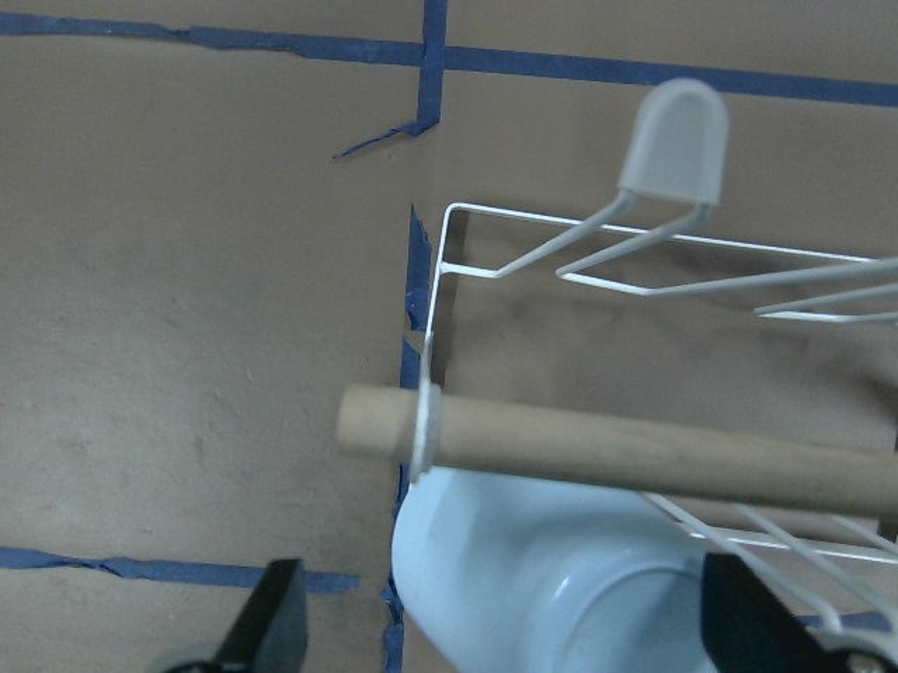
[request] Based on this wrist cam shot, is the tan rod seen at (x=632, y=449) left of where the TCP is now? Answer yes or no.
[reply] No.
